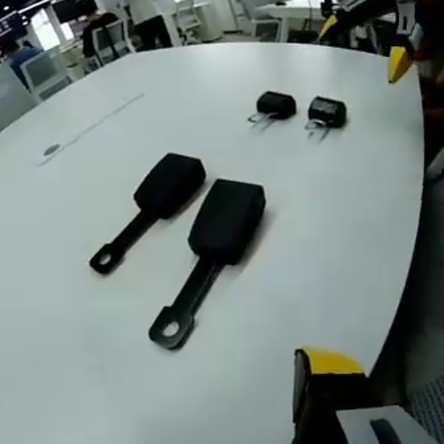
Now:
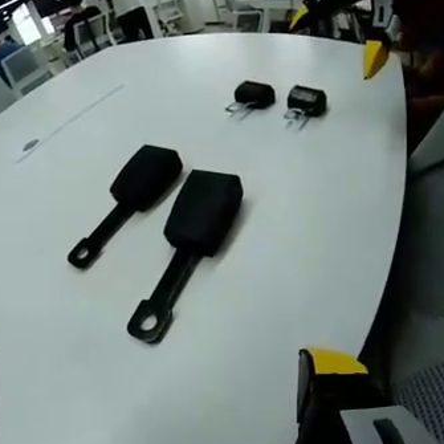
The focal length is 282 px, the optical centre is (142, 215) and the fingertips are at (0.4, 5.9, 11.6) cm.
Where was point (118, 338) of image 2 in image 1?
[138, 343]
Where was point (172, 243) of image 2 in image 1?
[196, 250]
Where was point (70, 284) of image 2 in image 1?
[91, 289]
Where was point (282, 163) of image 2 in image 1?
[304, 174]
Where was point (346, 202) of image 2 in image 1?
[365, 212]
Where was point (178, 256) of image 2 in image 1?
[201, 264]
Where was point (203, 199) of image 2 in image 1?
[227, 208]
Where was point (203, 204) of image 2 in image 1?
[227, 213]
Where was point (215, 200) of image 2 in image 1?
[238, 209]
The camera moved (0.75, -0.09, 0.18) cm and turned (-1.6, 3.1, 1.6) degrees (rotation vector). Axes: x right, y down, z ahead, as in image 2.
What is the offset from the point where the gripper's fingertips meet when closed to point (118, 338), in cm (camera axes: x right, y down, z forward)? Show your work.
Match in image 1: (138, 343)
Lens distortion: too large to triangulate
Estimated depth ≈ 19.9 cm
Right of the camera ≈ -1.8 cm
Down from the camera ≈ 9.3 cm
Offset = (right, down, depth) − fingertips = (-1.8, 9.3, 19.9) − (0.4, 5.9, 11.6) = (-2.2, 3.4, 8.3) cm
If I closed now, would that point be between the fingertips? no
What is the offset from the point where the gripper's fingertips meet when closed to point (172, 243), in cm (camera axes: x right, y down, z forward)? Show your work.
Match in image 1: (196, 250)
Lens distortion: small
Without the rotation = (196, 250) rotated by (1.6, -3.1, -1.6) degrees = (181, 240)
Disparity in x = 181 − 172 = 9 px, too small to triangulate
Estimated depth ≈ 23.1 cm
Right of the camera = (x − centre x) × depth / focal length = (172 − 142) × 23.1 / 282 = 2.5 cm
Down from the camera = (y − centre y) × depth / focal length = (243 − 215) × 23.1 / 282 = 2.3 cm
Offset = (right, down, depth) − fingertips = (2.5, 2.3, 23.1) − (0.4, 5.9, 11.6) = (2.1, -3.6, 11.5) cm
If I closed now, would that point be between the fingertips? no
